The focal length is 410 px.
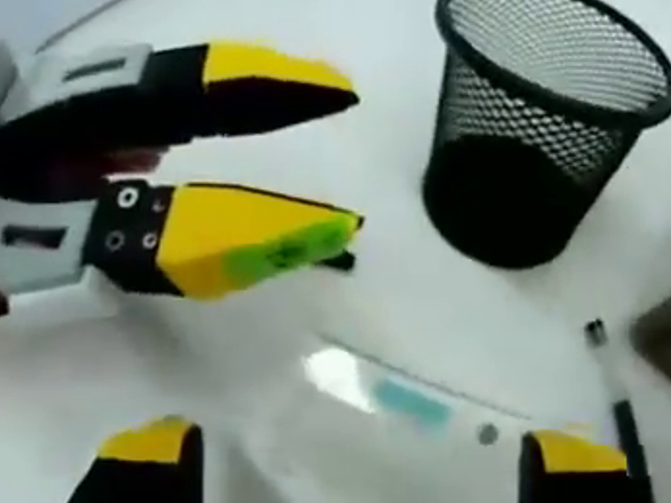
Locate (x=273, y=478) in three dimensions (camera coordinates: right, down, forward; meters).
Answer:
(-0.025, 0.086, 0.138)

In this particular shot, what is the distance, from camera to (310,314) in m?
0.17

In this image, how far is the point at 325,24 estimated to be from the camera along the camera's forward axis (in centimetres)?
27.9

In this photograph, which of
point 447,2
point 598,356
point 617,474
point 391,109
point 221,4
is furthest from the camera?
point 221,4

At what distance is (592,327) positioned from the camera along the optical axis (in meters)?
0.15

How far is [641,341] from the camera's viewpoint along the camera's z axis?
0.13 meters

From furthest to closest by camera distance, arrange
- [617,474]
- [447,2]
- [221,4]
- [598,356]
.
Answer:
[221,4] > [598,356] > [447,2] > [617,474]

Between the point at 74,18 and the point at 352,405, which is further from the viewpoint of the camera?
the point at 74,18

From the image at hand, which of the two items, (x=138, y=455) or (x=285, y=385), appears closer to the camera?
(x=138, y=455)

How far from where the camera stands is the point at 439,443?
0.458ft

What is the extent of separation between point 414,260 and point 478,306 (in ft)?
0.11

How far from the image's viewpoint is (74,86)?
11.0 centimetres

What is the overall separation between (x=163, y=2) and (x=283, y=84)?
347 mm

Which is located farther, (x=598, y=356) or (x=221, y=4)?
(x=221, y=4)

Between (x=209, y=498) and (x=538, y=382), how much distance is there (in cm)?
13.9

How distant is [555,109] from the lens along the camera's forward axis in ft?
0.30

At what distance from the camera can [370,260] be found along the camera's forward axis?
0.590 ft

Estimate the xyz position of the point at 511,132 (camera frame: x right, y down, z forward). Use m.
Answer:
(0.052, -0.035, 0.110)

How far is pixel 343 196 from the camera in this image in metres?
0.20

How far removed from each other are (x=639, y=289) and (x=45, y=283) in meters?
0.23

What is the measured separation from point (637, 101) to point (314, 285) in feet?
0.49

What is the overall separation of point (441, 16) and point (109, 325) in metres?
0.19

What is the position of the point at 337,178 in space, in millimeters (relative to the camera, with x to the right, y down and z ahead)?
(1, -36, 204)
